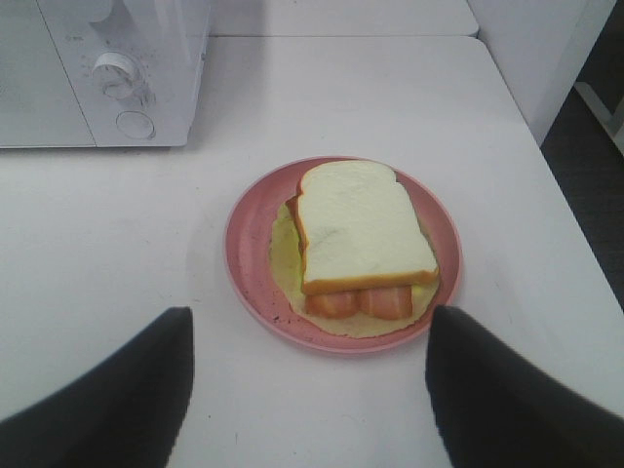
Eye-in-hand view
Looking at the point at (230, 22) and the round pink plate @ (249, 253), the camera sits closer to the round pink plate @ (249, 253).
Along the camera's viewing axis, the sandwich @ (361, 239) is 15.7 inches out.
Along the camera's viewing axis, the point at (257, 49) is 26.2 inches out.
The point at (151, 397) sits 3.5 inches from the camera.
